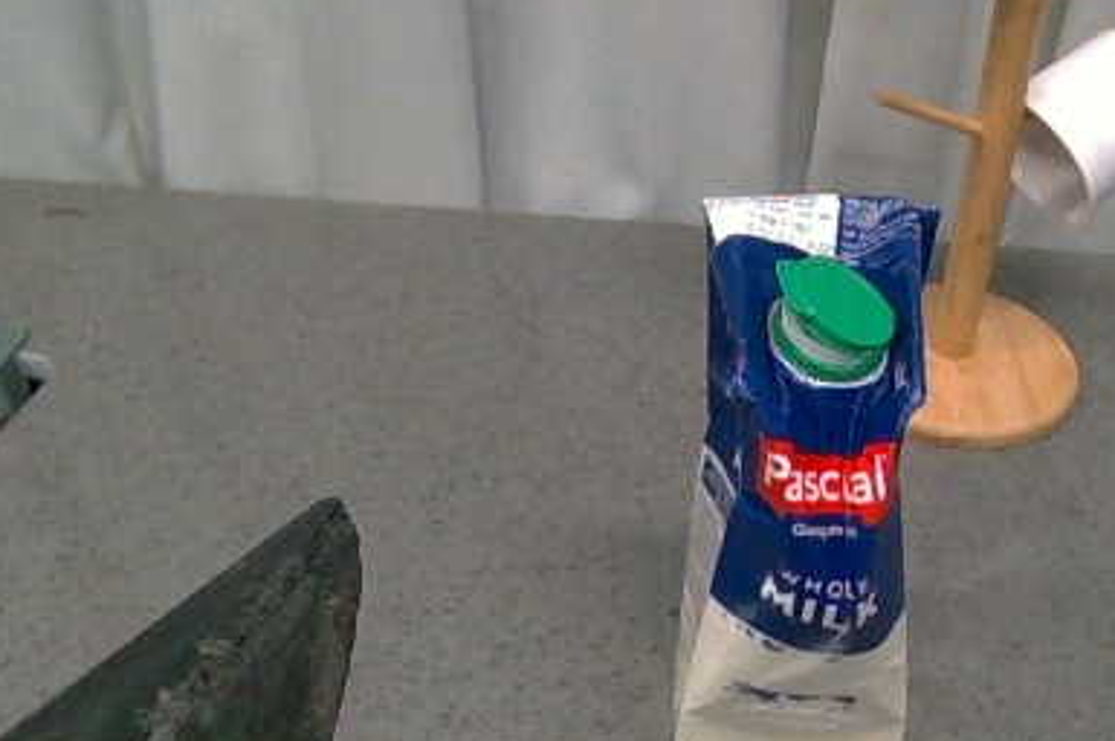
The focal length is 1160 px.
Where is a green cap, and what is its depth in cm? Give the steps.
Pixel: (832, 322)
Endpoints: (774, 318), (893, 318)
Size in pixels = 893 − 774 = 119 px
Actual size ≈ 3.0 cm
Distance from the camera = focal length × actual size / size in pixels = 1160 × 3.0 / 119 = 29.2 cm
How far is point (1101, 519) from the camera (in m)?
0.52
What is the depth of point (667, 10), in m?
0.65
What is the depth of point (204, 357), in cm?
58.3
